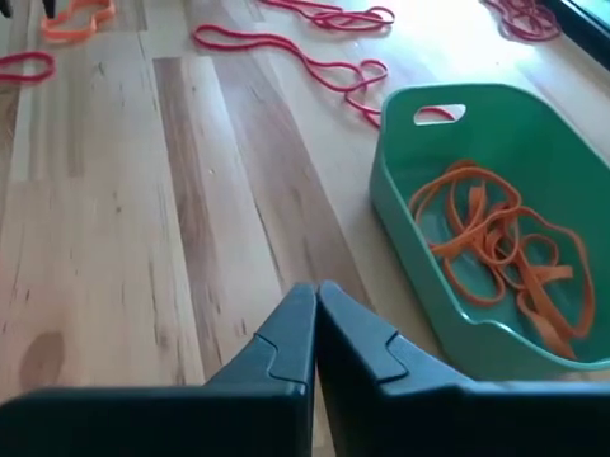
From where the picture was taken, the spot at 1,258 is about 19 centimeters away.
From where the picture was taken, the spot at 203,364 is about 18 centimeters away.
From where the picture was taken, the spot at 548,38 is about 42 centimeters away.
